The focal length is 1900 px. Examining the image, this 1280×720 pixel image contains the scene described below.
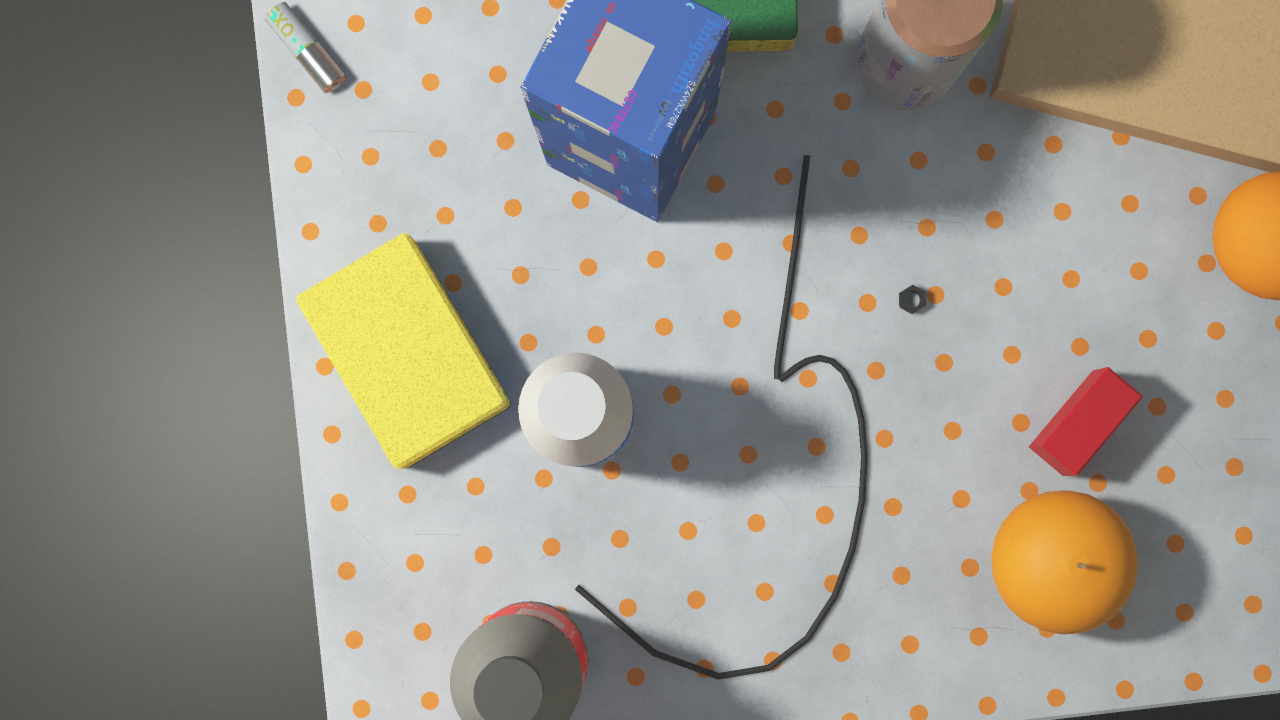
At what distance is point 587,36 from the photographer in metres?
0.782

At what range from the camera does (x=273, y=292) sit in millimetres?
1813

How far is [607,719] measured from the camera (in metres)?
0.965

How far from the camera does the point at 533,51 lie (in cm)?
98.6

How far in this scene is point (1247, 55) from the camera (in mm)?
959

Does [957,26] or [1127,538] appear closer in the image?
[957,26]

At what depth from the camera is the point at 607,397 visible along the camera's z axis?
854 millimetres

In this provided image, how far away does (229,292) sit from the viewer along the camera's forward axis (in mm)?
1813

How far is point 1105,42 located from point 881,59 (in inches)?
5.14

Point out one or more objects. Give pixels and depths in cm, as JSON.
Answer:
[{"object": "nut", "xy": [918, 293], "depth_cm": 97.2}, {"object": "can", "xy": [921, 47], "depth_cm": 85.2}]

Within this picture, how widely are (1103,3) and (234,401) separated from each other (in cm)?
107.3

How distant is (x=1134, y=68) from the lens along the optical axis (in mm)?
959

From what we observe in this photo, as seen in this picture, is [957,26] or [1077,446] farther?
[1077,446]

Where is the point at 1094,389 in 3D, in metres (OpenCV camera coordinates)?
(0.225, 0.015, 0.937)

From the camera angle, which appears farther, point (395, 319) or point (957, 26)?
point (395, 319)

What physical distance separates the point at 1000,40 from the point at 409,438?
367 mm

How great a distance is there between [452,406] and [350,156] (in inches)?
5.77

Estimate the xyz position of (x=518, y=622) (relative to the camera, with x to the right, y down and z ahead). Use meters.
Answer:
(-0.055, 0.120, 0.864)
